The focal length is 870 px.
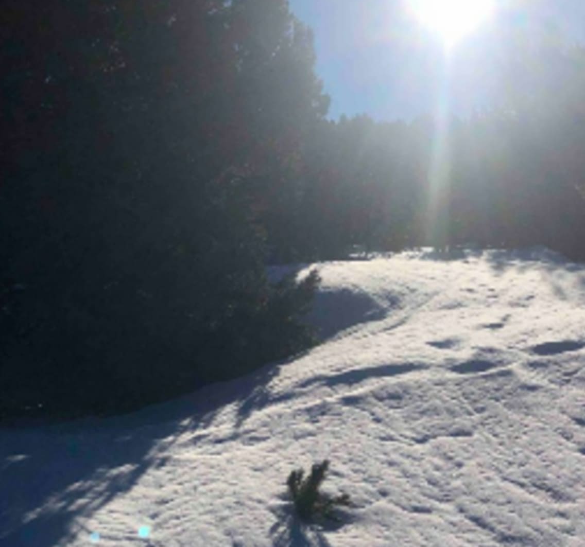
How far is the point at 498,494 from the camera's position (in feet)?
19.3

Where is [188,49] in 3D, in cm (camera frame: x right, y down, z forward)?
(-126, -272, 1066)

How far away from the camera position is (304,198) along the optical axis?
949 inches

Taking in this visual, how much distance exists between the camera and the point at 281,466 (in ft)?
21.9

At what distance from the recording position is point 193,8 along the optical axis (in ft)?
35.9

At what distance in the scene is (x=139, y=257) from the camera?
33.7 feet

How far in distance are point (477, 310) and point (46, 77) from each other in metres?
6.11

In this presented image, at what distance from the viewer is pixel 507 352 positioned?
28.5ft

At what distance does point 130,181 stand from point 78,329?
181 cm

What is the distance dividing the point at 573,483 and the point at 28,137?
7.19 meters

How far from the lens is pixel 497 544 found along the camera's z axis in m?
5.19

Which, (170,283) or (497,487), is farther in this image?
(170,283)

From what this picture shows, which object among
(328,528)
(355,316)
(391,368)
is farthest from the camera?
(355,316)

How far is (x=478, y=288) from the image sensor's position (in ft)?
42.5

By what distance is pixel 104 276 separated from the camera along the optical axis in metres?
10.2

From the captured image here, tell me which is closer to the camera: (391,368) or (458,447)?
(458,447)

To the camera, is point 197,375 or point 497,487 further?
point 197,375

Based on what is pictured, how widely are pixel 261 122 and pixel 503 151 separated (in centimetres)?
1935

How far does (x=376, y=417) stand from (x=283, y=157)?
4889mm

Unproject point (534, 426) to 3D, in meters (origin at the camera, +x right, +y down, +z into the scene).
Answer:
(1.93, 1.22, 6.94)

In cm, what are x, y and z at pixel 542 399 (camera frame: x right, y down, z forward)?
(214, 108, 743)

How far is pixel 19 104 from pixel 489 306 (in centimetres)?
644

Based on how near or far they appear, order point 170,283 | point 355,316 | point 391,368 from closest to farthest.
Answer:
1. point 391,368
2. point 170,283
3. point 355,316
